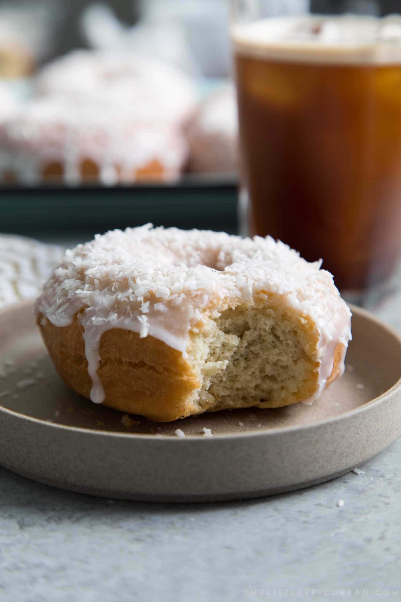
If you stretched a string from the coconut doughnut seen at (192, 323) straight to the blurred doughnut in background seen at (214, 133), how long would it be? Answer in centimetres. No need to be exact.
29 centimeters.
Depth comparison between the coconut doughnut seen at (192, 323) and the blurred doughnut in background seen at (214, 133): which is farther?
The blurred doughnut in background.
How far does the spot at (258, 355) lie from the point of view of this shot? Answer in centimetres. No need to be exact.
31 centimeters.
